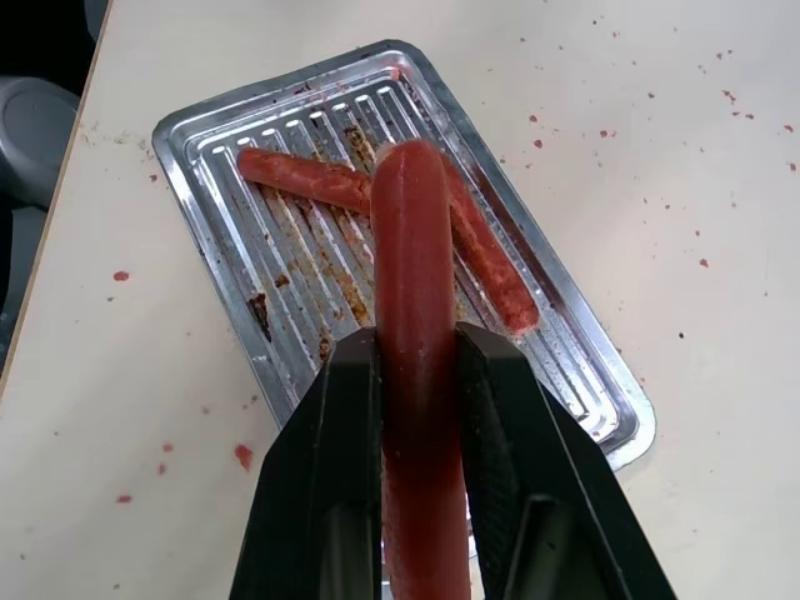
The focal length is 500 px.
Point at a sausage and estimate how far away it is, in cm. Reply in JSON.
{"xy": [331, 184], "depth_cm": 20.1}
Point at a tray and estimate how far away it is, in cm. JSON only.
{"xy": [290, 261], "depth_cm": 20.3}
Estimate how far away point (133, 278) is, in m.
0.207
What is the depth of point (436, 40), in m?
0.248
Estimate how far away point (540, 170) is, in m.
0.230
